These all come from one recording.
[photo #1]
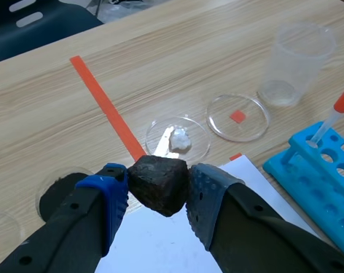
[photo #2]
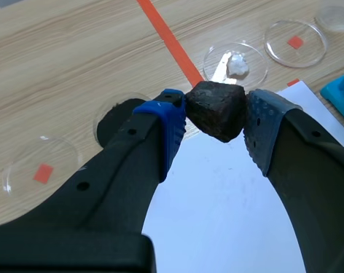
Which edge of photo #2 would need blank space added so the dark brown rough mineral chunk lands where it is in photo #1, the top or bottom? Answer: Top
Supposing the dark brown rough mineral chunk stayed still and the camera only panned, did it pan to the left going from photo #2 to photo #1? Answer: No
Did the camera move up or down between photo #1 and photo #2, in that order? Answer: Down
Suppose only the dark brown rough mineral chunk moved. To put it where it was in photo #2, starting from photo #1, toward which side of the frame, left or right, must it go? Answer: Right
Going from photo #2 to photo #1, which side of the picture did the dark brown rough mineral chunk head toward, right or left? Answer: Left
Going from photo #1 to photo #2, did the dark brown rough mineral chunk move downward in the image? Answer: No
